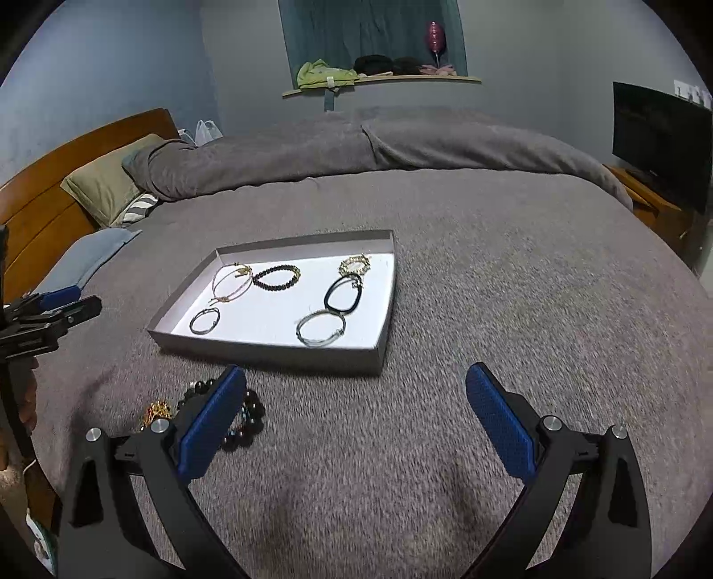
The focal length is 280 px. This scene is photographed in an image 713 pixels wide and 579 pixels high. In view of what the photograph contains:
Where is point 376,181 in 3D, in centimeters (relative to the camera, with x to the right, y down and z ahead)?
(5.5, -26.3, 61.6)

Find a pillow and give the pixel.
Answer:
(107, 182)

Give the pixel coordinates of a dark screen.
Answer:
(660, 138)

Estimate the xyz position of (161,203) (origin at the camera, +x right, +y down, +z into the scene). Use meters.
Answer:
(-0.825, -0.384, 0.927)

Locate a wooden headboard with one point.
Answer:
(48, 192)

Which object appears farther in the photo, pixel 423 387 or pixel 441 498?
pixel 423 387

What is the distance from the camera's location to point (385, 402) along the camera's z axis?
0.197 meters

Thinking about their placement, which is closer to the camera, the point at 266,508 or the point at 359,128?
the point at 266,508

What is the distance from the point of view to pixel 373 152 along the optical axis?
0.676m

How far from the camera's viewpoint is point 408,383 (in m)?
0.207

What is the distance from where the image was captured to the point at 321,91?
5.867 ft

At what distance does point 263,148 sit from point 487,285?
866 millimetres

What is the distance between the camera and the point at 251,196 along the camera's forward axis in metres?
0.702

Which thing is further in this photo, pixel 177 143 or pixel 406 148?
pixel 177 143

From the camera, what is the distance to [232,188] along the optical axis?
0.810 m

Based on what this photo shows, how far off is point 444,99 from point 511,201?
1.918 m

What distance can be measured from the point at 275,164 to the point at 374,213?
46.6 centimetres

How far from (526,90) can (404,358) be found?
8.335 ft

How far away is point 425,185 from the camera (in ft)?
1.834

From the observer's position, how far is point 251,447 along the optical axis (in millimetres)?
181
